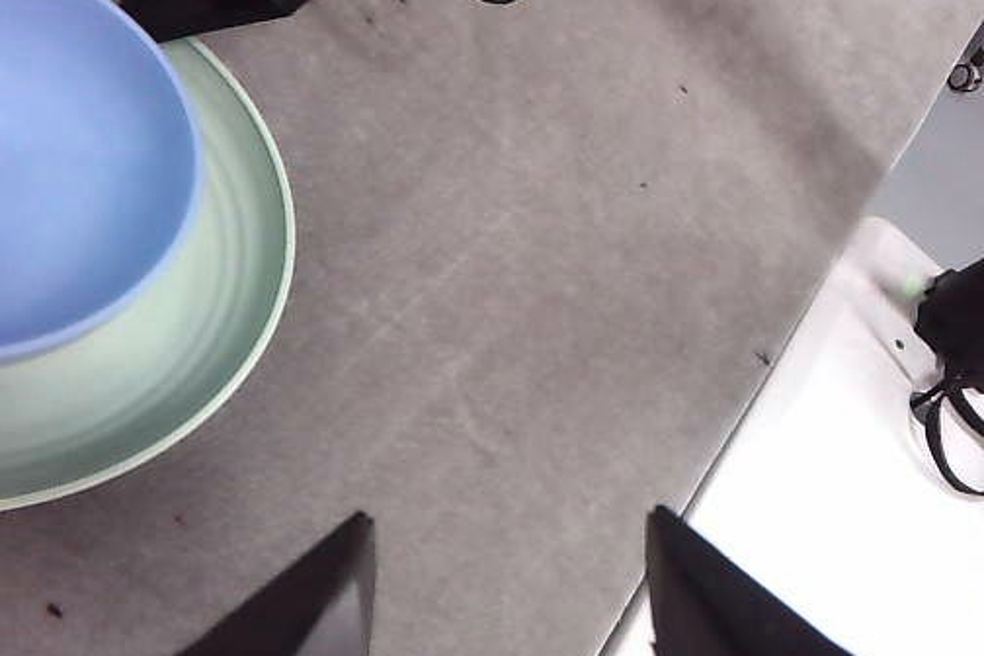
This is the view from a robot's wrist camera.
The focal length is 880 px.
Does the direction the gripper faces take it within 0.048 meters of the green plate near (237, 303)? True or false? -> false
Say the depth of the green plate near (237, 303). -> Close to 0.316 meters.
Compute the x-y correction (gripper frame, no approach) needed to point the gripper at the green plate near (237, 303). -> Move the gripper 0.100 meters left and 0.033 meters down.
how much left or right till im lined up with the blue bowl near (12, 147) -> My estimate is 0.163 meters left.
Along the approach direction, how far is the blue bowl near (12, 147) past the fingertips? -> Looks like 0.184 meters.
